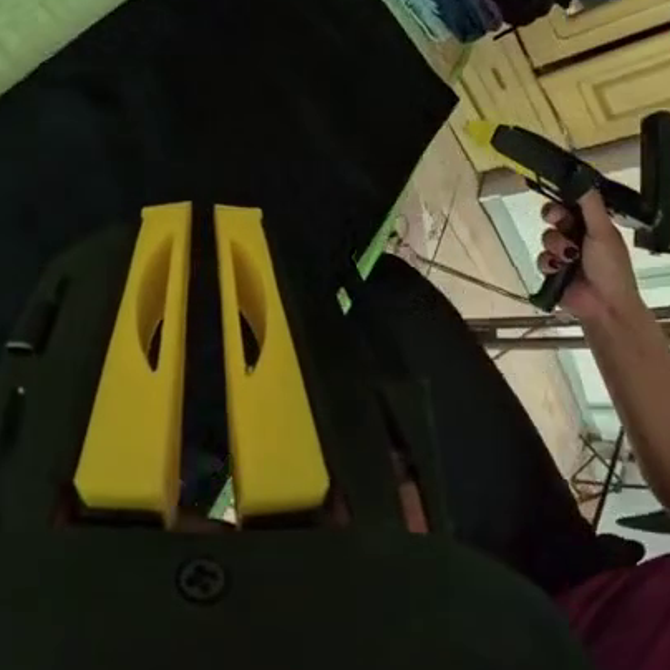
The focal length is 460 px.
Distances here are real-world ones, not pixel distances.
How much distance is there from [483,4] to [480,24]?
39 mm

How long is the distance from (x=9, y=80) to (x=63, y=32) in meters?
0.08

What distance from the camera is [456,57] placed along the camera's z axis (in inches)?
31.61

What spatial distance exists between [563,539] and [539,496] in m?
0.08

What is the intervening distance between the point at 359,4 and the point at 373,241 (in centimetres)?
36.3

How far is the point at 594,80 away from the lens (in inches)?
80.67

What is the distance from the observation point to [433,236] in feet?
8.00

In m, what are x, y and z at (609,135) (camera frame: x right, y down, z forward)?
(1.642, -1.012, 2.344)

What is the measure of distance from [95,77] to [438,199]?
2368 mm

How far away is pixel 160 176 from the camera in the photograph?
370mm

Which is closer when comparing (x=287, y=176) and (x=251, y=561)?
(x=251, y=561)

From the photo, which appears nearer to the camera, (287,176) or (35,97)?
(35,97)

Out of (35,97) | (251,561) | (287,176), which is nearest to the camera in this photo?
(251,561)

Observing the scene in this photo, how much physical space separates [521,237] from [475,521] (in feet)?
9.82

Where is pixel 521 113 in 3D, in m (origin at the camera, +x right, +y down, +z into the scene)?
(1.110, -1.154, 2.377)

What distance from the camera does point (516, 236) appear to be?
10.296 feet

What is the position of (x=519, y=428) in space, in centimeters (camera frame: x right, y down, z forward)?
(23.6, 12.3, 58.6)

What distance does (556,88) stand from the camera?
2164 millimetres

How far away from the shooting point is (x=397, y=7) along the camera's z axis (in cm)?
68.5

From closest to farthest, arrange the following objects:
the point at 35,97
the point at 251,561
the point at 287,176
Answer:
the point at 251,561 → the point at 35,97 → the point at 287,176

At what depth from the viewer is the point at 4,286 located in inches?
10.98

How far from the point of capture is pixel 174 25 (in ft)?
1.23
